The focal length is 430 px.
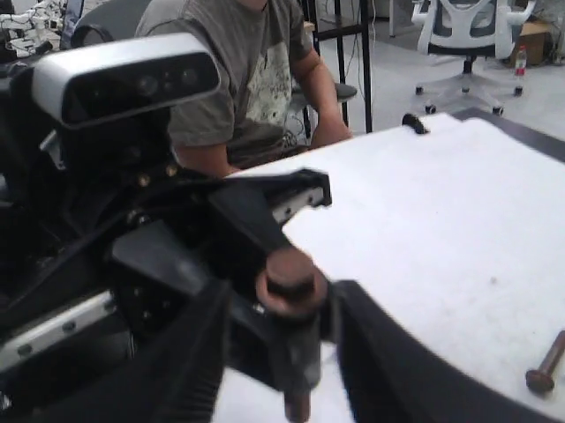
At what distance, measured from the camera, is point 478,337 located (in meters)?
0.384

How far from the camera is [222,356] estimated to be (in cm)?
11.4

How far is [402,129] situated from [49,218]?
2.151ft

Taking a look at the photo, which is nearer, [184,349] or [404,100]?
[184,349]

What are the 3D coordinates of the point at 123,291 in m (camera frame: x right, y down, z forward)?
(-0.058, 0.036, 0.160)

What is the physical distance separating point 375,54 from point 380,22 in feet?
2.511

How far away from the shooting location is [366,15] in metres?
1.910

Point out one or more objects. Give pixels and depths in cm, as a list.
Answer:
- bolt [290, 283]: 13.2 cm

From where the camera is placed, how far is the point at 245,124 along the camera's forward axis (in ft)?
2.870

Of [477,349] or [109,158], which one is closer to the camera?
[109,158]

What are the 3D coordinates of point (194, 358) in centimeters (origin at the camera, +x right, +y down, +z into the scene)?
(-1.6, 3.1, 8.2)

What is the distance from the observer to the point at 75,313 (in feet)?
0.531

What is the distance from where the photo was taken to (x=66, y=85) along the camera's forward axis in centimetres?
16.2

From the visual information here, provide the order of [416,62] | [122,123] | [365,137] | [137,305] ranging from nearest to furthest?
[137,305] → [122,123] → [365,137] → [416,62]

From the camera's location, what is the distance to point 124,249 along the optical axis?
15.5cm

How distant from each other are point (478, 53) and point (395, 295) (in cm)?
215.9

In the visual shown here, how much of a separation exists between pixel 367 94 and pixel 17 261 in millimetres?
1971

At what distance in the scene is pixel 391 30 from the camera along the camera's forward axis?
3.863 m
